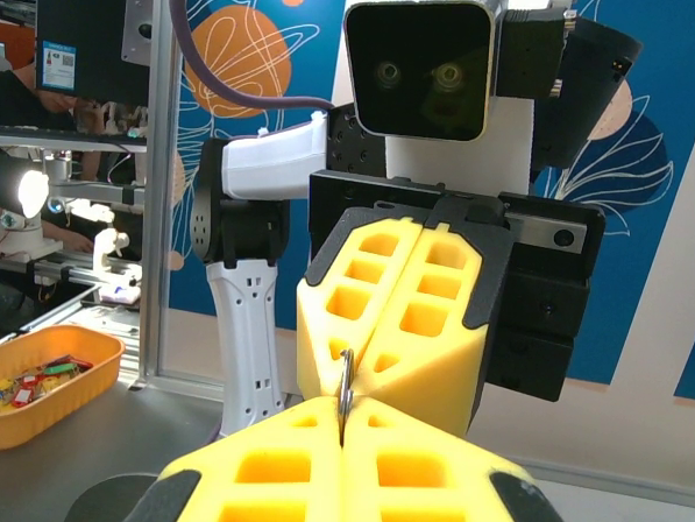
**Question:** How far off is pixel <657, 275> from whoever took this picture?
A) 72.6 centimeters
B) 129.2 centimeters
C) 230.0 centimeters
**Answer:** A) 72.6 centimeters

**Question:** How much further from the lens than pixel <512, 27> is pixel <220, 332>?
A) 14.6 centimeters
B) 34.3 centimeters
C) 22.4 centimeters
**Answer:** B) 34.3 centimeters

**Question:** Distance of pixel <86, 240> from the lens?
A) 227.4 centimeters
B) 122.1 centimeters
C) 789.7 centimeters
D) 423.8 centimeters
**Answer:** B) 122.1 centimeters

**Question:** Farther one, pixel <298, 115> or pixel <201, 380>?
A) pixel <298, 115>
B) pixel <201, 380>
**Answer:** B) pixel <201, 380>

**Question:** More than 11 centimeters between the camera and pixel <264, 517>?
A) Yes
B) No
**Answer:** B) No

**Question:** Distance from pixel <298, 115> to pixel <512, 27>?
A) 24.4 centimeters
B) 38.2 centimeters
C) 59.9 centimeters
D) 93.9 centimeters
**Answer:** C) 59.9 centimeters

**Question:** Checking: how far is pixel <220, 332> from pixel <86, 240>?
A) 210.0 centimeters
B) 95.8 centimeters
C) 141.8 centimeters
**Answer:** B) 95.8 centimeters

